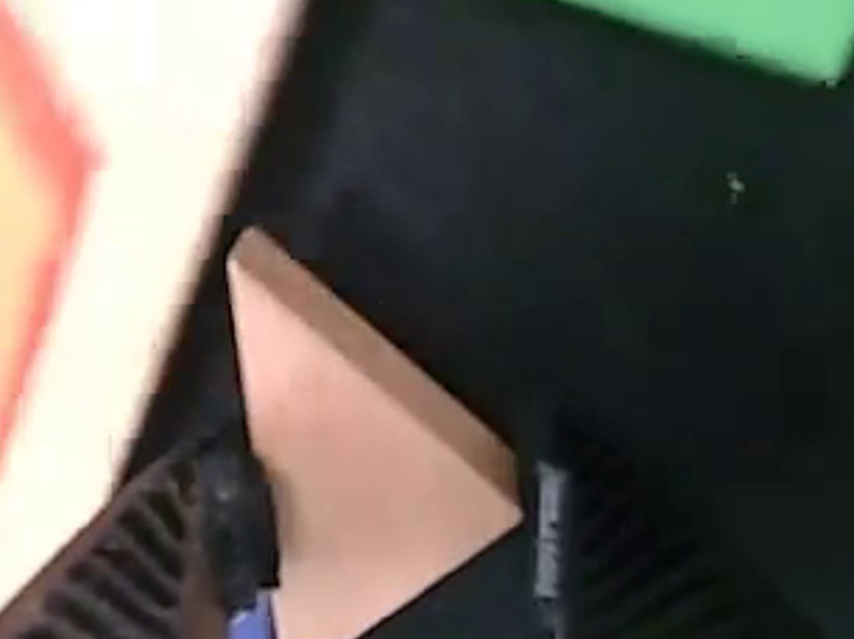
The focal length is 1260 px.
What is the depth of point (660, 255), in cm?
12.3
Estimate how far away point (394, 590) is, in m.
0.132
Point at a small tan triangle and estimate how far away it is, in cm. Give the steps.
Pixel: (364, 461)
Edge pixels: (257, 457), (484, 424)
Span in pixels = √((484 − 257)² + (457 − 424)²) = 229 px
Real span ≈ 2.3 cm
Depth = focal length × real span / span in pixels = 1260 × 2.3 / 229 = 12.7 cm
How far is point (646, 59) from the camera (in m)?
0.115
